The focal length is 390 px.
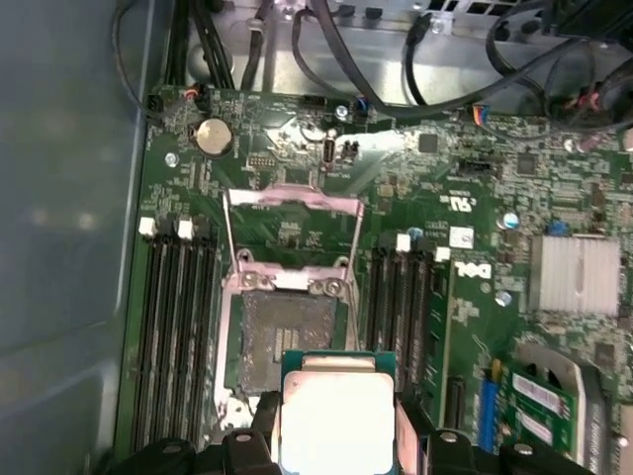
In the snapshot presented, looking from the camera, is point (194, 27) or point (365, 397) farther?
point (194, 27)

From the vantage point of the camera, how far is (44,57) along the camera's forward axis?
14.0cm

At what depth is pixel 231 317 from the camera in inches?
8.60

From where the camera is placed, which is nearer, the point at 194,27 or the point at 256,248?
the point at 256,248

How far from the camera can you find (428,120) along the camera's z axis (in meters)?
0.228

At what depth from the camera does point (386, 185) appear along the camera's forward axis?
0.224 m

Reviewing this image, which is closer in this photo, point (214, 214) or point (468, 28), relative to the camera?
point (214, 214)

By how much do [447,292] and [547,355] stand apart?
0.051m

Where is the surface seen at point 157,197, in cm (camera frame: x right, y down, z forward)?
(-9.0, -2.6, 22.3)

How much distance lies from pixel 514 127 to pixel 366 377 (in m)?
0.173

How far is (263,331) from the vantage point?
21.8cm

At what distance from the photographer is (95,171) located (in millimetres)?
180

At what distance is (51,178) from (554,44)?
28.9 centimetres

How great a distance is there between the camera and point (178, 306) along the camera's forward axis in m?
0.218

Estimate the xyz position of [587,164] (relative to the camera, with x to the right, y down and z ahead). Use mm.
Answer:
(160, -46, 228)

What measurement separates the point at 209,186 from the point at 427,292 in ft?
0.447

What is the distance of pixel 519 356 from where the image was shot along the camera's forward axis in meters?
0.196

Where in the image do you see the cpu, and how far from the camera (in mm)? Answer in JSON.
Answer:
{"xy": [336, 417], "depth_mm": 148}

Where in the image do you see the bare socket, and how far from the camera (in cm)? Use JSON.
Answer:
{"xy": [292, 327], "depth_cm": 21.8}
